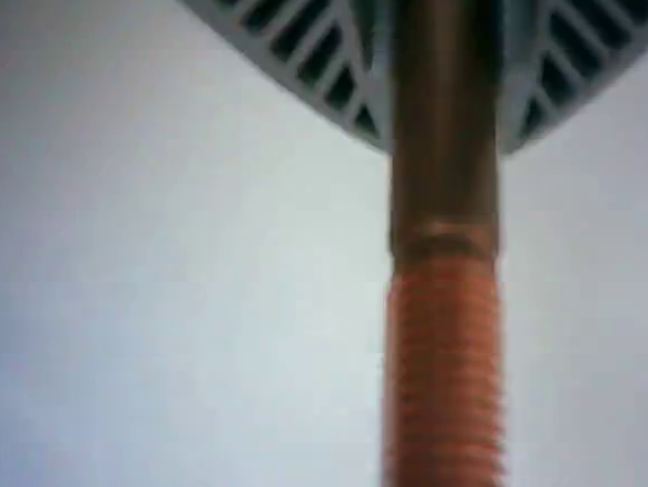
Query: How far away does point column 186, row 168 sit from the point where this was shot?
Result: approximately 9.2 in
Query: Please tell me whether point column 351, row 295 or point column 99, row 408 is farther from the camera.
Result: point column 99, row 408
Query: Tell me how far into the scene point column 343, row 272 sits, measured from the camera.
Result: approximately 9.1 in
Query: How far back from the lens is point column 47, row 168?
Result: approximately 10.0 in
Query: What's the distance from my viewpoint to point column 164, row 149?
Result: approximately 9.2 in
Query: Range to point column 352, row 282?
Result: approximately 9.1 in
